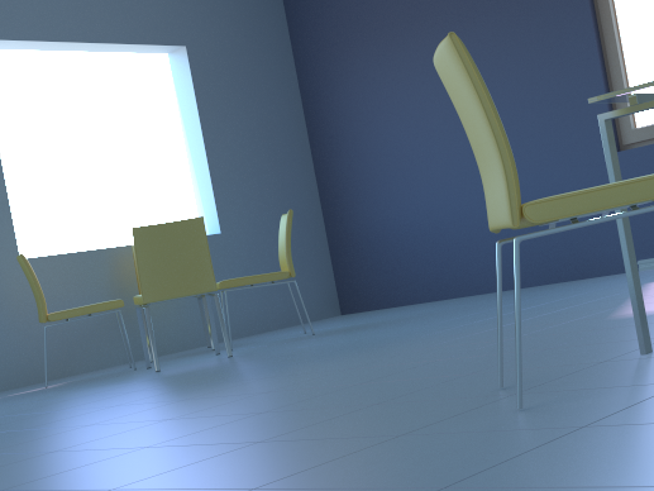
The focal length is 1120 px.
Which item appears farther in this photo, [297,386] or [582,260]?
[582,260]

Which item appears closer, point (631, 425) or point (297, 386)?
point (631, 425)

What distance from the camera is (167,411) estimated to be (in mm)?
3300

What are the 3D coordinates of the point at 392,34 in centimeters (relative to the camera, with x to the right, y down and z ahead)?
(45, -142, 762)

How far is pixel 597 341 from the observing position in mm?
2981

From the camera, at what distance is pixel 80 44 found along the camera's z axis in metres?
7.10

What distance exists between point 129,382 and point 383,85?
3.45 metres

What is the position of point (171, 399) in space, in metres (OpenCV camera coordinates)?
(-0.51, 0.50, 3.72)

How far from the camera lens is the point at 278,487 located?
1.72 meters

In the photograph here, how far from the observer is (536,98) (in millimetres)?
6860

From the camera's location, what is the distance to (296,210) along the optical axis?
810cm

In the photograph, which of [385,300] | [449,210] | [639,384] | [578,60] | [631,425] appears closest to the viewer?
[631,425]

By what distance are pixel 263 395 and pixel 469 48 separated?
14.5 feet

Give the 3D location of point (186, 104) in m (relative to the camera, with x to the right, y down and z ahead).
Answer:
(-0.94, -0.94, 7.67)

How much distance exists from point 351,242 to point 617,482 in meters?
6.80

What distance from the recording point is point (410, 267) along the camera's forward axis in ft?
25.4

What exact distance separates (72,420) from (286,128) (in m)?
4.77

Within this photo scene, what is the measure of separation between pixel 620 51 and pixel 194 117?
2.85 m

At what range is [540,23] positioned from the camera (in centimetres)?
679

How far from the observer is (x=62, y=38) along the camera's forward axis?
6.96 m

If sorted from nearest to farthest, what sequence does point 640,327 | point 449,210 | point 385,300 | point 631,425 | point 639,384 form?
point 631,425 < point 639,384 < point 640,327 < point 449,210 < point 385,300

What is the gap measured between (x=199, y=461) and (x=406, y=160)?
5.63 m

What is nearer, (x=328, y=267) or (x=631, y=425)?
(x=631, y=425)
